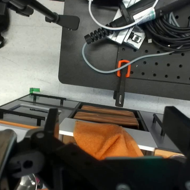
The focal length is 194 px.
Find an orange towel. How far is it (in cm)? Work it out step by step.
Location: (104, 137)
Opposite edges: (74, 138), (137, 144)
Size in the image = sqrt((137 - 74)**2 + (144 - 138)**2) = 63 px
Real size ~ 22.4 cm
Distance = focal length * real size / size in the image = 194 * 22.4 / 63 = 69.0 cm
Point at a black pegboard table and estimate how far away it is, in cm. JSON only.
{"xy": [186, 71], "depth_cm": 44.6}
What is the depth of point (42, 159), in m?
0.107
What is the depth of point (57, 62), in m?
1.209
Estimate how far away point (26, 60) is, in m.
1.235
